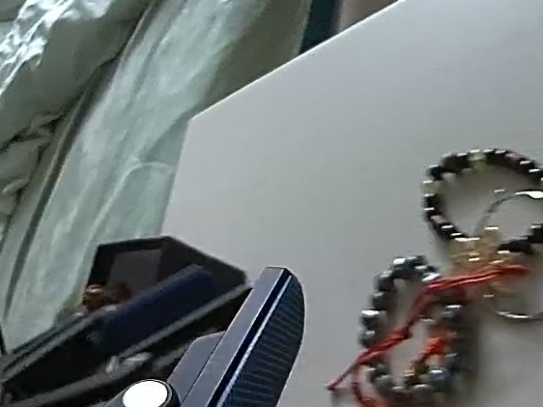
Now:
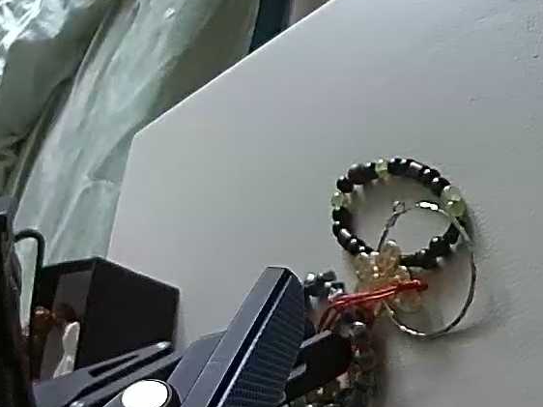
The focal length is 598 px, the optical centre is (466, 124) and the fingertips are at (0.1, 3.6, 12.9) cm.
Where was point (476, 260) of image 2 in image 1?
out of view
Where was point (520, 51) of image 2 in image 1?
out of view
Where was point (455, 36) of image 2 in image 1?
out of view
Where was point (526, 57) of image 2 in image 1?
out of view
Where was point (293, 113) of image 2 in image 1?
[373, 102]
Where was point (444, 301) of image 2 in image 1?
[542, 286]
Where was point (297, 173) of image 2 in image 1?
[372, 161]
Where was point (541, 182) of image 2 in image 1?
out of view
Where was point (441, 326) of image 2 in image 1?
[538, 309]
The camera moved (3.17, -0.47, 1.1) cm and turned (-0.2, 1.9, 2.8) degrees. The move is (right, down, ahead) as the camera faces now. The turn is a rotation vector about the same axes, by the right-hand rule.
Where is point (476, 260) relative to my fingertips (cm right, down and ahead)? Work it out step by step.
In image 1: out of view, so can't triangulate
Depth by eye ≈ 21.0 cm
Right of the camera = (x - centre x) × depth / focal length = (476 - 466) × 21.0 / 598 = 0.4 cm
Down from the camera = (y - centre y) × depth / focal length = (260 - 124) × 21.0 / 598 = 4.8 cm
From the fingertips = (right, down, depth) - fingertips = (0.4, 4.8, 21.0) - (0.1, 3.6, 12.9) = (0.3, 1.2, 8.1) cm
Between the fingers? no
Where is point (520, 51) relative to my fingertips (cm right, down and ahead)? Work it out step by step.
In image 1: out of view, so can't triangulate
Depth by eye ≈ 24.1 cm
Right of the camera = (x - centre x) × depth / focal length = (520 - 466) × 24.1 / 598 = 2.2 cm
Down from the camera = (y - centre y) × depth / focal length = (51 - 124) × 24.1 / 598 = -2.9 cm
From the fingertips = (right, down, depth) - fingertips = (2.2, -2.9, 24.1) - (0.1, 3.6, 12.9) = (2.1, -6.5, 11.2) cm
Between the fingers? no
